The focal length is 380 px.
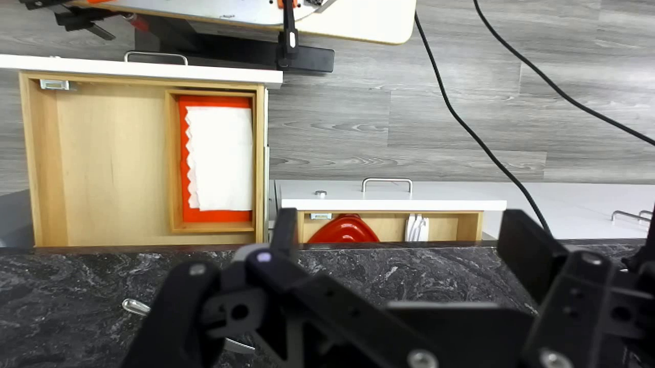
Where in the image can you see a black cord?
[460, 120]

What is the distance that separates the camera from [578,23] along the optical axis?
5.283 ft

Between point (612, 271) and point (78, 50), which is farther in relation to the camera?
point (78, 50)

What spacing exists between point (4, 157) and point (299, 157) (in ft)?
3.404

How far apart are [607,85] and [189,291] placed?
2096 mm

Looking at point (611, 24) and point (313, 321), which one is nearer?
point (313, 321)

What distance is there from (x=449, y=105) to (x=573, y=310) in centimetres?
155.8

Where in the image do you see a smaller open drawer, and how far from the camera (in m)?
[445, 225], 0.812 m

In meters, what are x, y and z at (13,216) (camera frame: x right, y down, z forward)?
(-0.646, 0.065, 0.767)

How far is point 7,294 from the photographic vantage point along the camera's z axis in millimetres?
576

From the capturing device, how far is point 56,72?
1.938ft

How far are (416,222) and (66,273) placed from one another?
63.2cm

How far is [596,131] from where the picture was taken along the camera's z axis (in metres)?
1.716

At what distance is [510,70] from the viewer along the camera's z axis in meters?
1.590

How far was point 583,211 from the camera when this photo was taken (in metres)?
1.023

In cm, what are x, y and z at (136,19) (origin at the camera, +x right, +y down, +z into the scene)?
(-38.3, -33.0, 74.5)

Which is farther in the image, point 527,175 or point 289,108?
point 527,175

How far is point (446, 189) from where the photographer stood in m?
0.829

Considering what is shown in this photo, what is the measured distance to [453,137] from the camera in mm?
1590
